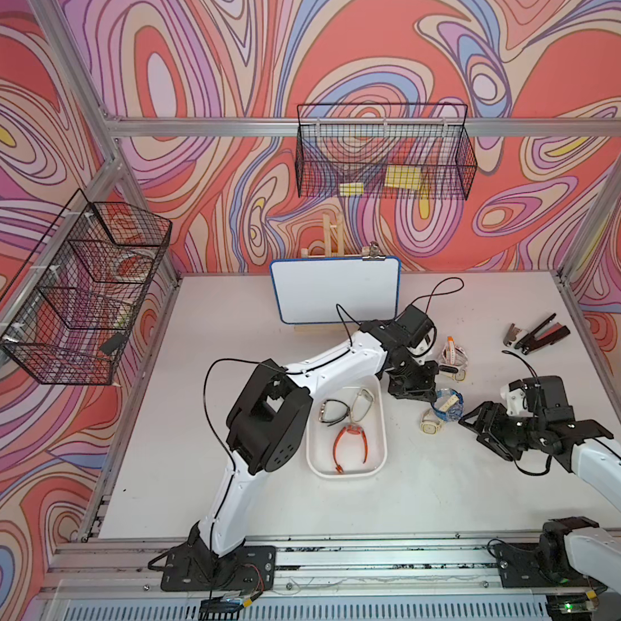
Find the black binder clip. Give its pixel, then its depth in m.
(373, 256), 0.921 m
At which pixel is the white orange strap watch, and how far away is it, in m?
(451, 354), 0.987 m
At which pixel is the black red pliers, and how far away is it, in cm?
(548, 331), 107.5 cm
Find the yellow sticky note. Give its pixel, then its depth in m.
(402, 176), 0.911 m
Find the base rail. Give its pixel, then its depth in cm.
(102, 579), 74.4 cm
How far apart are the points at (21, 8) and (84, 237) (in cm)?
39.9
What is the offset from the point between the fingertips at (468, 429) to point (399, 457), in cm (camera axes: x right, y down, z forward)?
-14.1, 6.7, 2.8
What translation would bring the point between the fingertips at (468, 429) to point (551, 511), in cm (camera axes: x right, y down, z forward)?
15.1, 14.7, -4.7
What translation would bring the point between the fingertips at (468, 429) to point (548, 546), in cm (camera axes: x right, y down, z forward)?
7.5, 13.3, -19.5
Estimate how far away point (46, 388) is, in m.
0.773
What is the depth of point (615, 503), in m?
0.531
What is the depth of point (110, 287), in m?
0.952
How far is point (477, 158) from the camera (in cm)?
99.1
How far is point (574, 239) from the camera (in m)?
1.183
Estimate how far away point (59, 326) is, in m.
0.748
